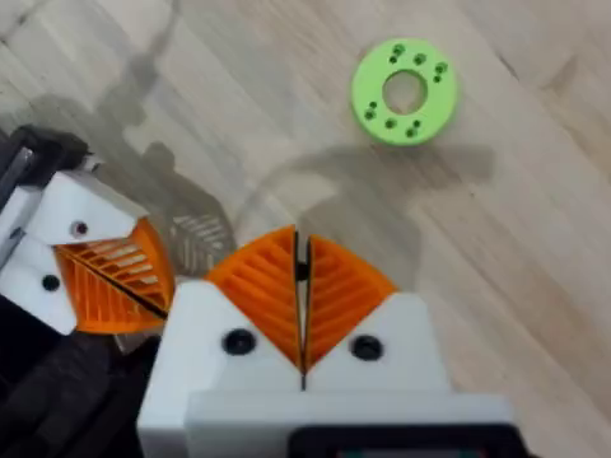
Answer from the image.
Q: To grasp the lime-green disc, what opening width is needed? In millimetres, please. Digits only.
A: 86
